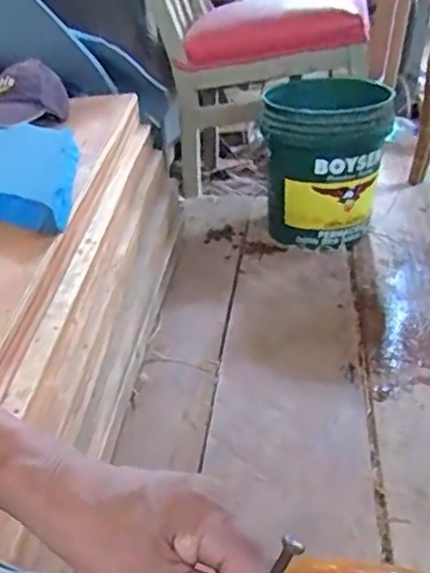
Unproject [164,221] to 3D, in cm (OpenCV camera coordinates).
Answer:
(-11.8, -14.4, 144.5)

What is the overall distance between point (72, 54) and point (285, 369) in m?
0.90

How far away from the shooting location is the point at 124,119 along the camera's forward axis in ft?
4.51

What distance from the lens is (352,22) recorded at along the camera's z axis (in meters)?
1.64

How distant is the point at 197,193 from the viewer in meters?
1.88

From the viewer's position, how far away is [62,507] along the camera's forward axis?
0.27 metres

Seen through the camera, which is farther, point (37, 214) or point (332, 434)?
point (332, 434)

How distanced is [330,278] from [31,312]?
79.6cm

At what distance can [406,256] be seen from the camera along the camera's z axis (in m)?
1.56

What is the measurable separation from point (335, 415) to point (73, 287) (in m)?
0.49

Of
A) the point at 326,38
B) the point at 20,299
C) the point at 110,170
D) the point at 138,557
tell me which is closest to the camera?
the point at 138,557

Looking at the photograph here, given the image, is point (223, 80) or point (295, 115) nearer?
point (295, 115)

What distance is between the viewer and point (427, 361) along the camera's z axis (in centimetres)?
114.7

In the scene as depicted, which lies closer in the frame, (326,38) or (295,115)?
(295,115)

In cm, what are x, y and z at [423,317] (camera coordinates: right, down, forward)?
(42.4, 6.9, 128.0)

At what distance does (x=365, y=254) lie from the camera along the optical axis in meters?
1.62

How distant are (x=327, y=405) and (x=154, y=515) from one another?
2.817ft

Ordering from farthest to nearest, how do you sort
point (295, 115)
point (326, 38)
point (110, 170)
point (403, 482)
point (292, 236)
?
1. point (326, 38)
2. point (292, 236)
3. point (295, 115)
4. point (110, 170)
5. point (403, 482)

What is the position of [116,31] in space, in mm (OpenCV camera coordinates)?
(-271, -681, 1761)

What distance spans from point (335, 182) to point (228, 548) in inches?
49.74

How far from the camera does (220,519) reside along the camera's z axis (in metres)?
0.26

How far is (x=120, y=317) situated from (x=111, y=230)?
0.17 metres

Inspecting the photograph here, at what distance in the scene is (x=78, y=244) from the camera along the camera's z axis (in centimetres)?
102.8
